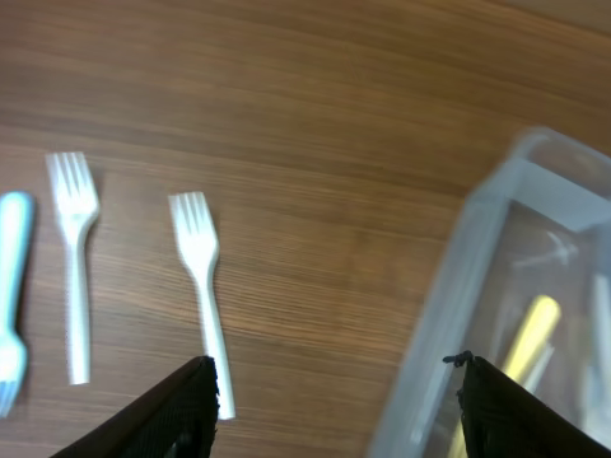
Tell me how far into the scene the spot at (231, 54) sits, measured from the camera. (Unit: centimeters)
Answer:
38.3
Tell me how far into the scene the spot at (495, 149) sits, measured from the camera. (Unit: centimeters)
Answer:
37.9
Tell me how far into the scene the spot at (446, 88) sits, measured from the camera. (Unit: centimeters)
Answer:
39.2
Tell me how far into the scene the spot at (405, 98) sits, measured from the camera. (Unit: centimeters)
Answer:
38.6
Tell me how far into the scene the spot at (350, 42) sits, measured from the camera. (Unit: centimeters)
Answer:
39.7
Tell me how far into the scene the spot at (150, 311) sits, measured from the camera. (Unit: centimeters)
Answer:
32.0
